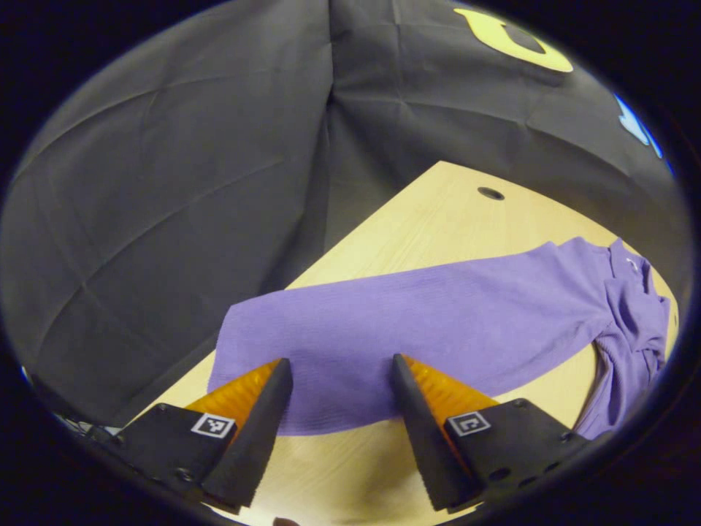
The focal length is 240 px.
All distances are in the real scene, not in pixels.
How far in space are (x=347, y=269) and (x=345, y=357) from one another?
0.102 meters

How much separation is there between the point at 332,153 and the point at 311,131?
0.511 ft

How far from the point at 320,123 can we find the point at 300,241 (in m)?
0.500

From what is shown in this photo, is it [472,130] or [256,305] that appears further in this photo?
[472,130]

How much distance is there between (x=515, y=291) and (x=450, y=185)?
0.305m

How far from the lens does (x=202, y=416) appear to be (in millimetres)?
61

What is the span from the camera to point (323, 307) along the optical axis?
17.9 cm

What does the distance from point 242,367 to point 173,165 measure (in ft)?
1.689

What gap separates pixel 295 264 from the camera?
0.877 meters

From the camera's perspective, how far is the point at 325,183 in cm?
84.2

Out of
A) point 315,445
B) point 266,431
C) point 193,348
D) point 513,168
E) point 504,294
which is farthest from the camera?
point 193,348

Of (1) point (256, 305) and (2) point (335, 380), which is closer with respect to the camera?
(2) point (335, 380)

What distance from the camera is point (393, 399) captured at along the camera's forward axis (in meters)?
0.126

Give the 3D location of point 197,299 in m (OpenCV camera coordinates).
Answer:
(-0.431, 0.116, 0.551)

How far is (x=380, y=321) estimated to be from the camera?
17.1 centimetres

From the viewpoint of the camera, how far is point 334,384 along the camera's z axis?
135 mm

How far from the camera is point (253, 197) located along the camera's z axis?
60.3 centimetres

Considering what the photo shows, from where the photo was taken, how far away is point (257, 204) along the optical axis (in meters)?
0.626

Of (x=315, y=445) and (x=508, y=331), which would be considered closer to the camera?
(x=315, y=445)

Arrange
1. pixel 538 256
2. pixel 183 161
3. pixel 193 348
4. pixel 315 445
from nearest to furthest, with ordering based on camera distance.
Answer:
pixel 315 445, pixel 538 256, pixel 183 161, pixel 193 348

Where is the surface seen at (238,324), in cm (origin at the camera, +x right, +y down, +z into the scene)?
(-8.8, 5.5, 16.4)

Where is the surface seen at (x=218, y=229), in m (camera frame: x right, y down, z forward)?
(-0.349, -0.105, 0.546)

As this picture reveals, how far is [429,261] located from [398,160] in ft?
1.983
